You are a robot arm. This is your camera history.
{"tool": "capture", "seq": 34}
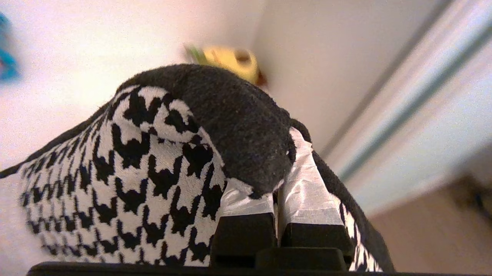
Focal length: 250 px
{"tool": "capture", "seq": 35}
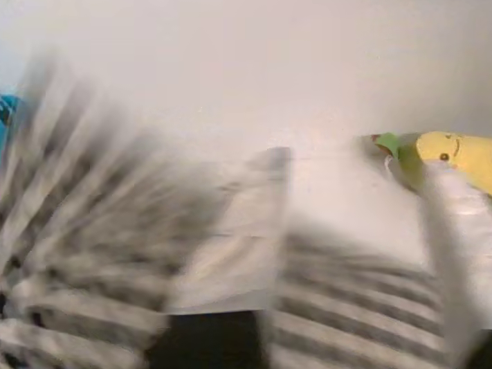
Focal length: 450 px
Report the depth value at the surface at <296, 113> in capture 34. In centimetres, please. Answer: 77.1 cm
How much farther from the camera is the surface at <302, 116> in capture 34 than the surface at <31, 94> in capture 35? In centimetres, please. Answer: 27.2 cm
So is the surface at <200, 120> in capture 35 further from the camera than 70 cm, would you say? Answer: no
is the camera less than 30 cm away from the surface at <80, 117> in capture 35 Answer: no
